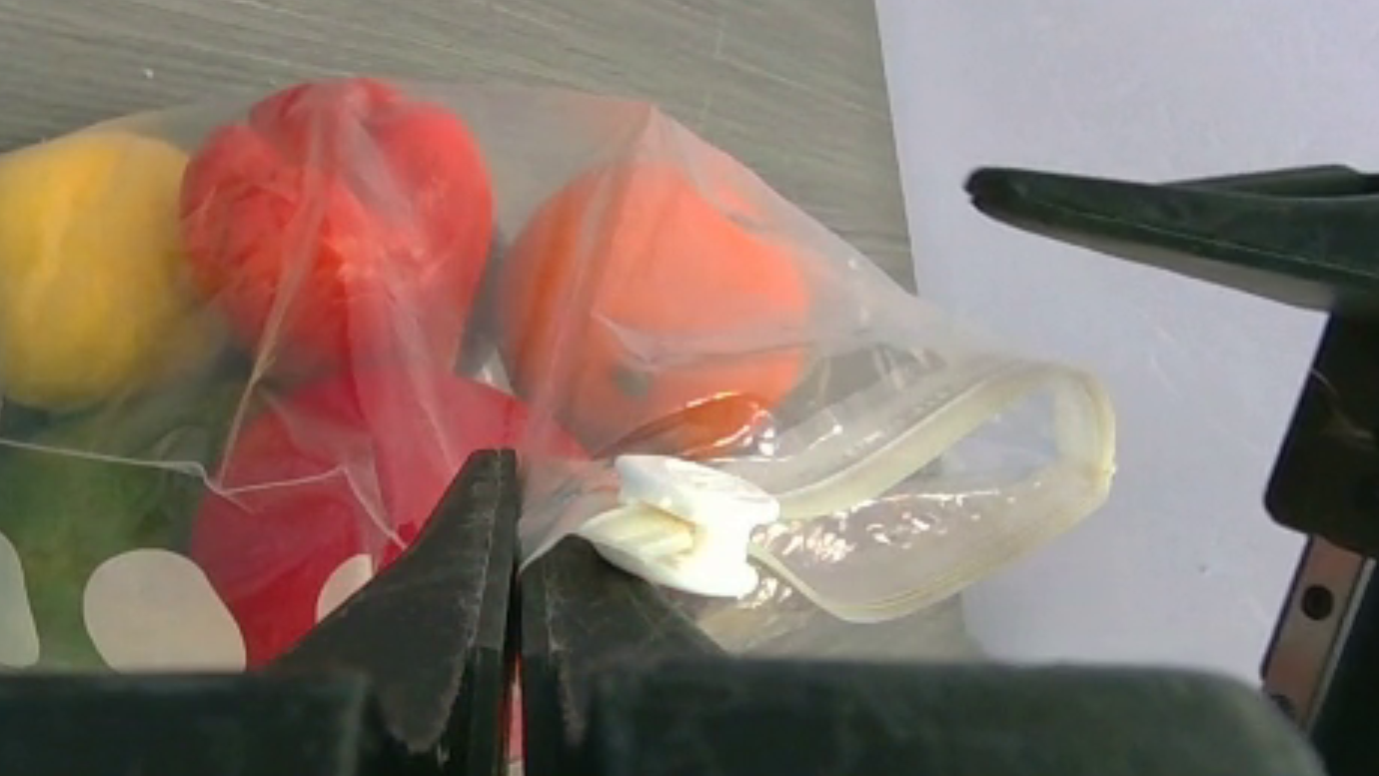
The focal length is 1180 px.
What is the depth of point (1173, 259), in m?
0.165
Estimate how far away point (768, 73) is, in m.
0.641
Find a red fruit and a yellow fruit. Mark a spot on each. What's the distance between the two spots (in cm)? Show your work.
Red fruit: at (337, 208), depth ≈ 23.4 cm
Yellow fruit: at (70, 304), depth ≈ 24.3 cm
Difference across the image ≈ 6.0 cm
Depth difference = 24.3 − 23.4 = 0.9 cm
Total distance = √(difference across the image² + depth difference²) = √(6.0² + 0.9²) = 6.1 cm
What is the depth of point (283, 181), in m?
0.240
